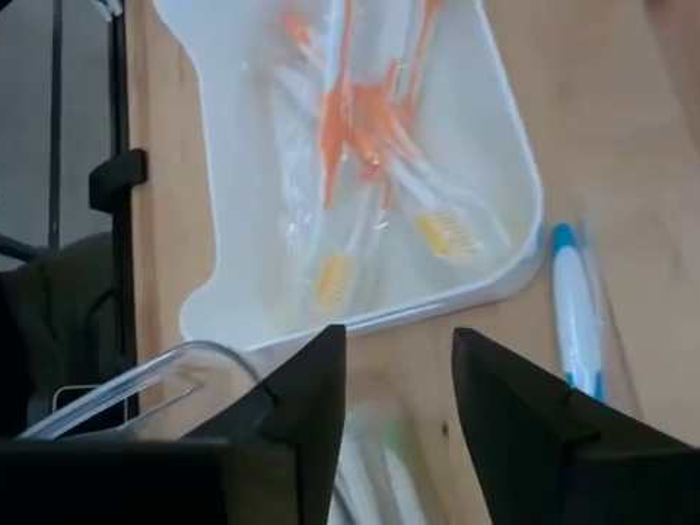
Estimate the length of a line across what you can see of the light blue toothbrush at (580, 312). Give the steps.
Actual span ≈ 1.5 cm
Opposite edges: (555, 316), (595, 310)
Apparent span = √((595 - 555)² + (316 - 310)²) = 40 px
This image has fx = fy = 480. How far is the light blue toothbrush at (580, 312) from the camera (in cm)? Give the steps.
Depth = focal length × actual span / apparent span = 480 × 1.5 / 40 = 18.0 cm
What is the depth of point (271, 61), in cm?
28.7
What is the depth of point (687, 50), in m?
0.19
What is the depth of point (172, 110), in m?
0.33
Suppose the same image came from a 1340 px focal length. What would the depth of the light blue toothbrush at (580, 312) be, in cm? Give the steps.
Depth = focal length × actual span / apparent span = 1340 × 1.5 / 40 = 50.2 cm
